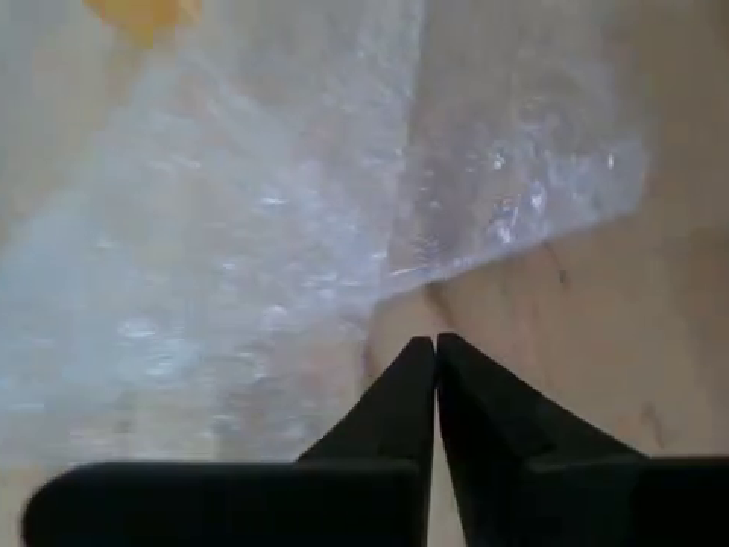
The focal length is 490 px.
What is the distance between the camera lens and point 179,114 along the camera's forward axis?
259 millimetres

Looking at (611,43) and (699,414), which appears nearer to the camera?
(699,414)

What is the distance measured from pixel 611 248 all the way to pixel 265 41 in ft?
0.642

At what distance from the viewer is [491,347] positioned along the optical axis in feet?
0.565

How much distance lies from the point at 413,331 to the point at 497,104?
0.325ft

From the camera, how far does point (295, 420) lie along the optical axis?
19.1 centimetres

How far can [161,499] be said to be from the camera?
35mm

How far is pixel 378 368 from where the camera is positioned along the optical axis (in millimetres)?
185

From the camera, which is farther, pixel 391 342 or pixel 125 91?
pixel 125 91

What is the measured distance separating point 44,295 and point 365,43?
19.9 cm

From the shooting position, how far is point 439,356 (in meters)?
0.091

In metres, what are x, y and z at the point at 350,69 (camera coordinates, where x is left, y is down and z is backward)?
(0.006, -0.095, -0.230)

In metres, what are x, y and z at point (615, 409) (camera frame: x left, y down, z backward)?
(-0.081, 0.044, -0.153)

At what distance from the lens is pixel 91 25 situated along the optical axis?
30.6cm

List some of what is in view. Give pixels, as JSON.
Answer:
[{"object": "clear bubble wrap sheet", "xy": [261, 228]}]

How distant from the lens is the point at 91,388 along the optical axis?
0.743ft

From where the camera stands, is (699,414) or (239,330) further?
(239,330)

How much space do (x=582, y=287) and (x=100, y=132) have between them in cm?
25.7
